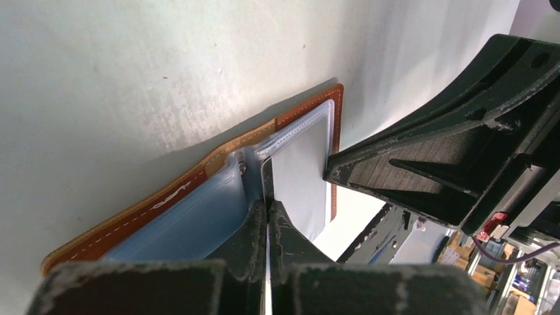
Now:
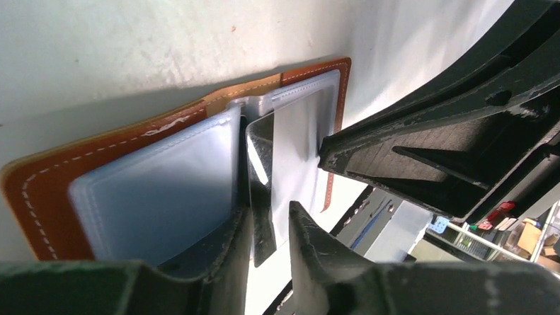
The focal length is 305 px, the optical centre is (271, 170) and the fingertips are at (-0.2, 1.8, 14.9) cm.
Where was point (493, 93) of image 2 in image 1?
[472, 111]
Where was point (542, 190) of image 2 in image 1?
[528, 198]
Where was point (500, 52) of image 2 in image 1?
[480, 80]
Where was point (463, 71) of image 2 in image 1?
[450, 97]
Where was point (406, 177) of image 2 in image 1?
[403, 189]
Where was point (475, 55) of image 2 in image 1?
[460, 83]
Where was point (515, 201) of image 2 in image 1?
[507, 212]
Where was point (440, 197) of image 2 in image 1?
[437, 207]
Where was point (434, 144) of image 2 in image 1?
[426, 157]
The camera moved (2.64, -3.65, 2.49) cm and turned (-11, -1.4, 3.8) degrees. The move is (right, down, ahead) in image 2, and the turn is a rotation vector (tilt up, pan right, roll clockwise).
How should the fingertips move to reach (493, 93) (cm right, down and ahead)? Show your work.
Match in image 1: (472, 111)
Lens distortion: small
With the camera's turn undone = (472, 111) rotated by (11, 1.4, -3.8) degrees = (489, 31)
Shift in y = 31 - 93 = -62 px
Pixels from centre = 31 - 170 = -139 px
Depth = (focal length · move down - pixels from centre · move ahead) / shift = (305 · (-3.65) - (-139) · 2.49) / (-62) = (-1113.25 - (-346.11)) / (-62) = -767.14 / (-62) = 12.4 cm
Right of the camera = (x - centre x) · depth / focal length = (493 - 271) · 12.4 / 305 = 9.0 cm
Down from the camera = (y - centre y) · depth / focal length = (93 - 170) · 12.4 / 305 = -3.1 cm
Offset = (right, down, depth) - fingertips = (9.0, -3.1, 12.4) - (-0.2, 1.8, 14.9) = (9.2, -4.9, -2.5) cm
Between the fingers? no
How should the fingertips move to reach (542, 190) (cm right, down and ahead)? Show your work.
Match in image 1: (528, 198)
Lens distortion: small
With the camera's turn undone = (528, 198) rotated by (11, 1.4, -3.8) degrees = (542, 121)
Shift in y = 121 - 190 = -69 px
Pixels from centre = 121 - 170 = -49 px
Depth = (focal length · move down - pixels from centre · move ahead) / shift = (305 · (-3.65) - (-49) · 2.49) / (-69) = (-1113.25 - (-122.01)) / (-69) = -991.24 / (-69) = 14.4 cm
Right of the camera ≈ 13.0 cm
Down from the camera ≈ 0.9 cm
Offset = (right, down, depth) - fingertips = (13.0, 0.9, 14.4) - (-0.2, 1.8, 14.9) = (13.2, -0.9, -0.5) cm
Between the fingers? no
